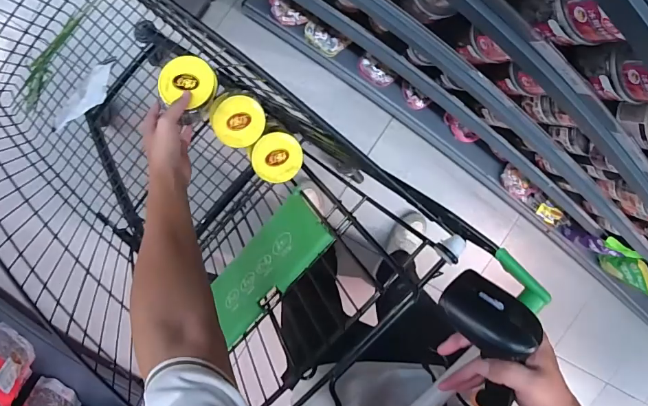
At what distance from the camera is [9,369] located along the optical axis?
961 millimetres

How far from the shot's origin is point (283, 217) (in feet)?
2.30

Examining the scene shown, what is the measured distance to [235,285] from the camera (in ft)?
2.19

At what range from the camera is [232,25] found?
3.874 feet

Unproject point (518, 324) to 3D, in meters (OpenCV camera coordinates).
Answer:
(0.169, 0.107, 0.332)

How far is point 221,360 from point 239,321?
0.941ft

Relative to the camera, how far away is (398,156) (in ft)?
4.34

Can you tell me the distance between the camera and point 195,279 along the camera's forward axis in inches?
15.91

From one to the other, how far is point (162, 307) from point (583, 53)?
55.6 cm

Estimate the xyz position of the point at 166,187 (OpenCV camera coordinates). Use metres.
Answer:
(-0.194, -0.019, 0.493)

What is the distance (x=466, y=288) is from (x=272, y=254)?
35.7 cm

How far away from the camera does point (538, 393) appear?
32.4cm

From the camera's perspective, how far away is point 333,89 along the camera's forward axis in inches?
50.82

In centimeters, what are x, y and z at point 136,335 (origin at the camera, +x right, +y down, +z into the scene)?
(-17.0, 11.5, 33.8)

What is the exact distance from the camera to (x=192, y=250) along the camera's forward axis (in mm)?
438
